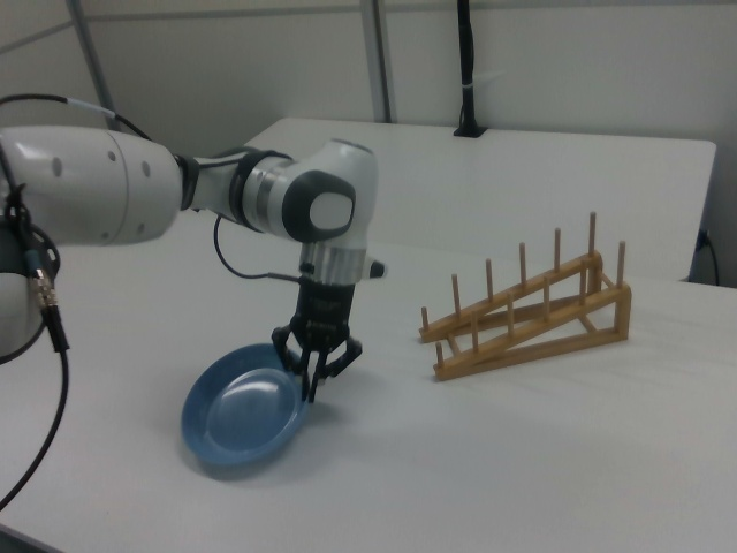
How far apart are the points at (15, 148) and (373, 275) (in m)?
0.507
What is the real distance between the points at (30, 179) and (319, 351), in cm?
48.1
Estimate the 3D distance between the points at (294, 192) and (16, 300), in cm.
35.8
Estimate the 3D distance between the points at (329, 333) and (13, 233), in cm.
48.5
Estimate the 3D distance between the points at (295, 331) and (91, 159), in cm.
41.6
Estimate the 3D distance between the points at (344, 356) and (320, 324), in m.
0.057
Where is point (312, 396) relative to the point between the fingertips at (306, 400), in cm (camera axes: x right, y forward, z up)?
0.9, -1.2, 0.7
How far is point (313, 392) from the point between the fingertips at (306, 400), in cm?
2.2
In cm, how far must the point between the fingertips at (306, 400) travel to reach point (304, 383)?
3.2
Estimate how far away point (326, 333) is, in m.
0.956
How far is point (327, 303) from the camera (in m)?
0.923
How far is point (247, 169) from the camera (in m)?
0.857
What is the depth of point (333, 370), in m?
0.969
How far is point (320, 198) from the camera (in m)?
0.824
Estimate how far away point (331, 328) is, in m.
0.957
